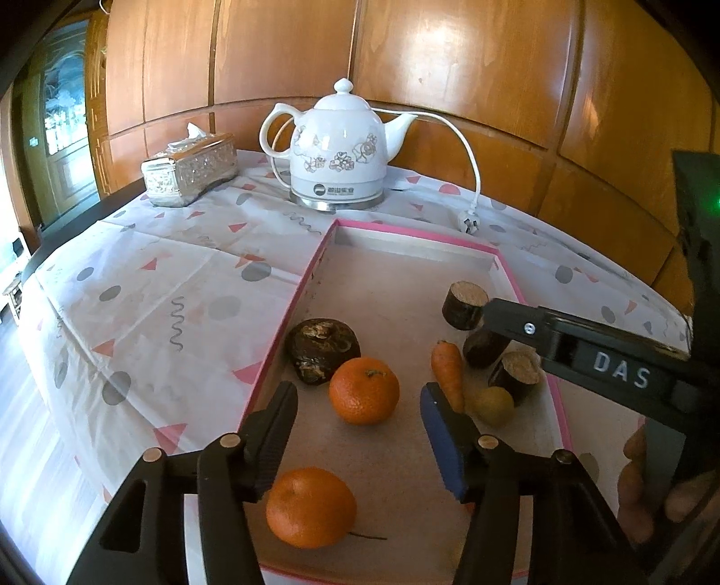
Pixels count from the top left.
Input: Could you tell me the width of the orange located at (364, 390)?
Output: 3.8 centimeters.
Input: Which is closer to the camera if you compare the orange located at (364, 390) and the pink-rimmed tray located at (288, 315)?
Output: The orange.
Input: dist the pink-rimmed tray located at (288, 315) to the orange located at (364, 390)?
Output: 7.7 centimeters.
